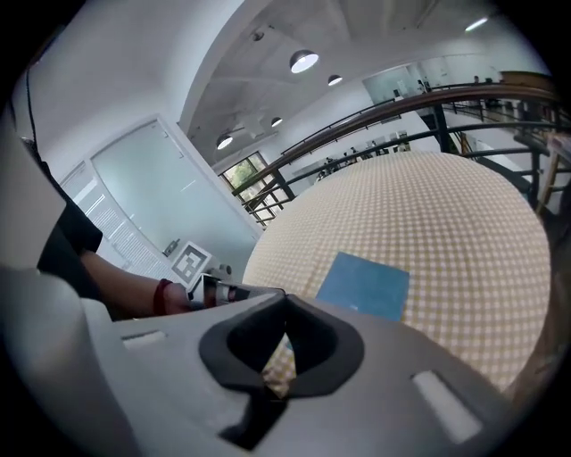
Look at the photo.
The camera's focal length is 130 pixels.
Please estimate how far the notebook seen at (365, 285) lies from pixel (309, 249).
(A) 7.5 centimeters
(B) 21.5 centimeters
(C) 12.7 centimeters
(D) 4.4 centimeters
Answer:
(B) 21.5 centimeters
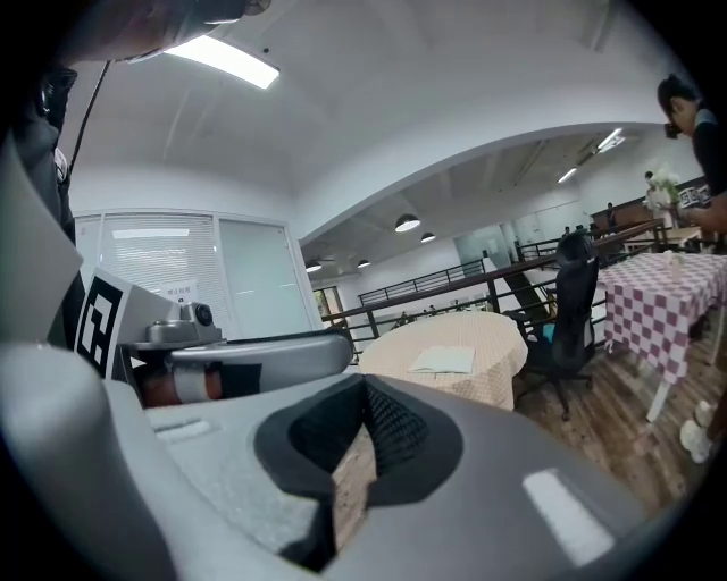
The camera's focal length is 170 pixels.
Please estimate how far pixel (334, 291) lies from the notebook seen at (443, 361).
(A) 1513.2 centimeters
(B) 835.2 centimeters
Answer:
(B) 835.2 centimeters
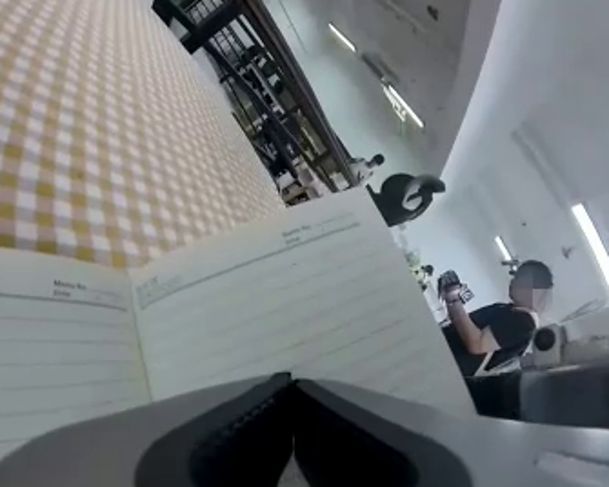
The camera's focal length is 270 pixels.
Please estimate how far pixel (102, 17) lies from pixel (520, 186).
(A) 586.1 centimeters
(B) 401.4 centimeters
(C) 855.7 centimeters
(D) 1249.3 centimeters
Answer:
(A) 586.1 centimeters
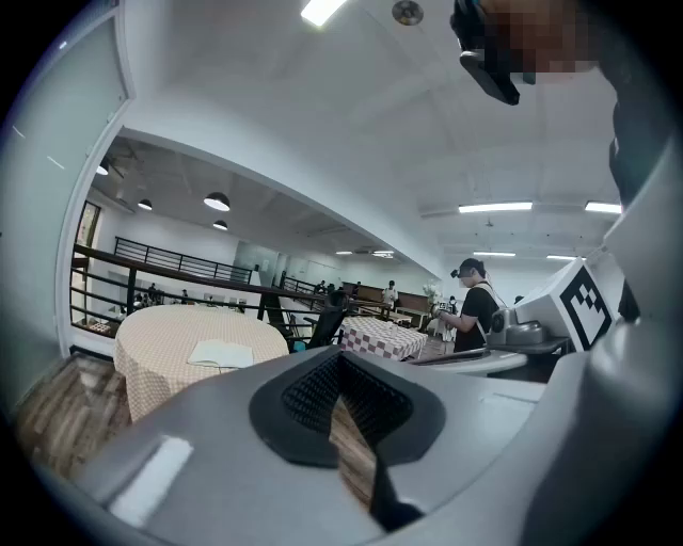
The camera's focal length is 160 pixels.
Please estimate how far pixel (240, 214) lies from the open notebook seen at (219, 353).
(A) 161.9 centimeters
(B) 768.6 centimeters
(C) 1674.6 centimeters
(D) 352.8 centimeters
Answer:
(B) 768.6 centimeters
